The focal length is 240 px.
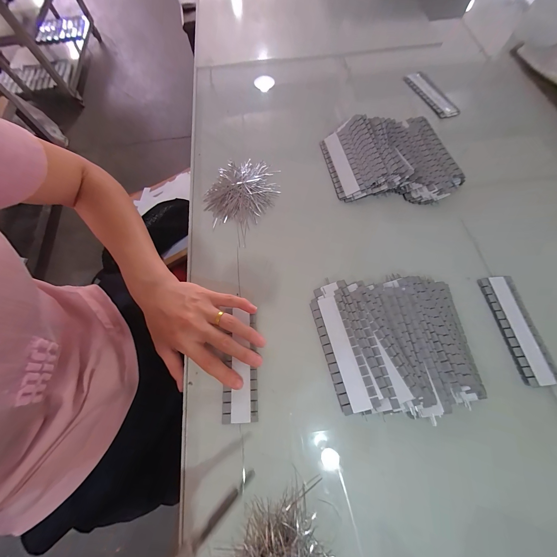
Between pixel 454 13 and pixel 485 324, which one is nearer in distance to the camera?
pixel 485 324

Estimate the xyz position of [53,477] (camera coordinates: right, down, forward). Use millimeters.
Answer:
(-257, 227, 269)

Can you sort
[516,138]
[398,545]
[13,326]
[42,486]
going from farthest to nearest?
1. [516,138]
2. [42,486]
3. [398,545]
4. [13,326]

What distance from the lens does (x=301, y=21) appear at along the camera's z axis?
787 mm

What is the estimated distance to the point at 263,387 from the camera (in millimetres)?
267

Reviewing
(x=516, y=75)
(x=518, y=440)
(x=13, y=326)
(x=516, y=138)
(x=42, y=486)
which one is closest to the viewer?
(x=13, y=326)

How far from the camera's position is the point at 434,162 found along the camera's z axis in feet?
1.181

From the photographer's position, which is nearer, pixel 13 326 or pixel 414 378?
pixel 13 326

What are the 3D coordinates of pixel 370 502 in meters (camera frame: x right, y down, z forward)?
(0.090, 0.217, 0.229)

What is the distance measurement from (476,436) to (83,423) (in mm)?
441

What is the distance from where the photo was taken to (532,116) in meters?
0.468

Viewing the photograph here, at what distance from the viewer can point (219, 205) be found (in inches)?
14.01

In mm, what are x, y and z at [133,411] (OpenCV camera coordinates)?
(-221, 203, 358)

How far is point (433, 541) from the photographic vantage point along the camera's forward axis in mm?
211

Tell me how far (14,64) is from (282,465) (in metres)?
2.886

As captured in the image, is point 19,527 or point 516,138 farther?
point 516,138

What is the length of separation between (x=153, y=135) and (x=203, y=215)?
1.838 meters

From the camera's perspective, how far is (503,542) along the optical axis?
0.206 m

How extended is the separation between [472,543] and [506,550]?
0.082ft

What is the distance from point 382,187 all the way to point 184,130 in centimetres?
174.5

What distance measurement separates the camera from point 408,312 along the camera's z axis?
0.905ft

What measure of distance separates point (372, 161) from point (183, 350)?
371 millimetres

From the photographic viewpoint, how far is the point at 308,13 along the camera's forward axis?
773mm
